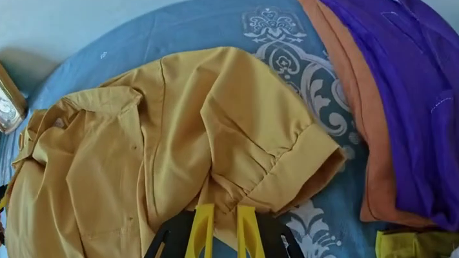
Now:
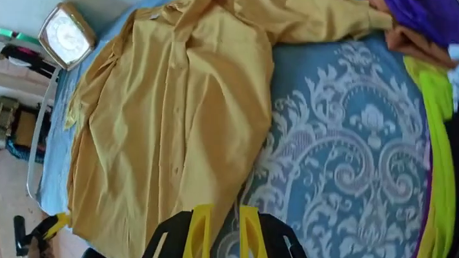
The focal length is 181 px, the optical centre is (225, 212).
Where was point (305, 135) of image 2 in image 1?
out of view
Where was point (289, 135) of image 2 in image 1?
out of view
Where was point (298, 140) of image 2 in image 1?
out of view
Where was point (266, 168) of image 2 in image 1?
out of view
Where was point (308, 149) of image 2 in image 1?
out of view
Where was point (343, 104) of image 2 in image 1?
out of view
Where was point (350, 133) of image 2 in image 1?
out of view
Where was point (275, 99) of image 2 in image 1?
out of view
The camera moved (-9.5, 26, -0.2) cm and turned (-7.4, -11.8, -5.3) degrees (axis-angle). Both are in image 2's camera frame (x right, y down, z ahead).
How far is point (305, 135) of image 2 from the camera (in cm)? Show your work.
In image 1: out of view, so can't triangulate
Depth: about 23.7 cm
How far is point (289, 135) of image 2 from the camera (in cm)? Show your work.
In image 1: out of view, so can't triangulate
Depth: about 24.6 cm
